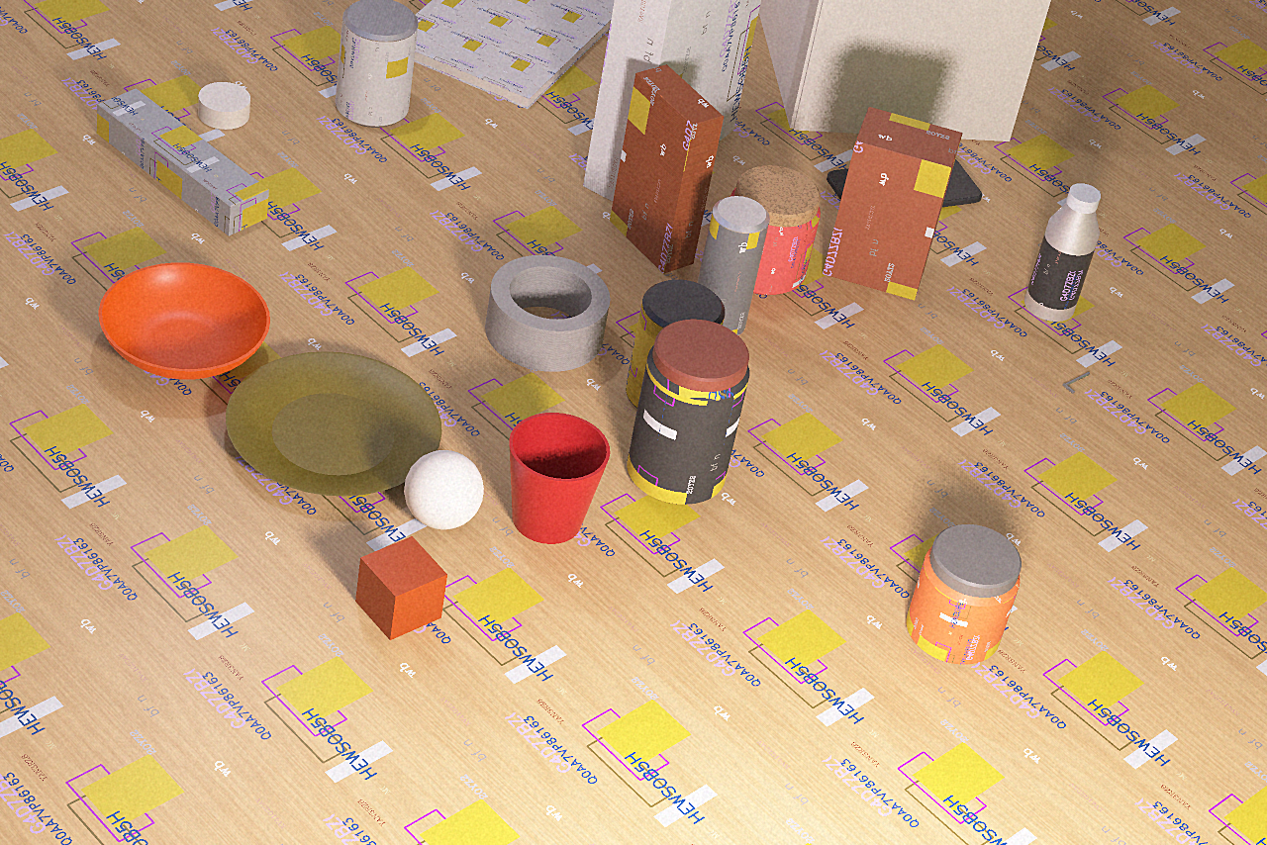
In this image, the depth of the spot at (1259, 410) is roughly 2.55 m.
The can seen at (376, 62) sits 2.62 m from the camera.
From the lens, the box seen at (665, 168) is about 2.51 m away.
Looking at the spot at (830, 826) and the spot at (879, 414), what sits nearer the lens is the spot at (830, 826).
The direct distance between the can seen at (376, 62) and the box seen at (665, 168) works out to 0.32 m.
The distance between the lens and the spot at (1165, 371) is 2.57 m.
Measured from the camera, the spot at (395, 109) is 2.67 m away.
